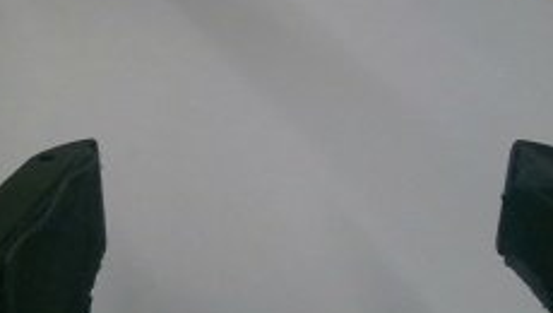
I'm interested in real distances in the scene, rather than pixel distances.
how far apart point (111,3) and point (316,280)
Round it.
About 16 centimeters.
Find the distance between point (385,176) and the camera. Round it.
About 20 centimeters.
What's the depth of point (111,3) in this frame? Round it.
About 23 centimeters.
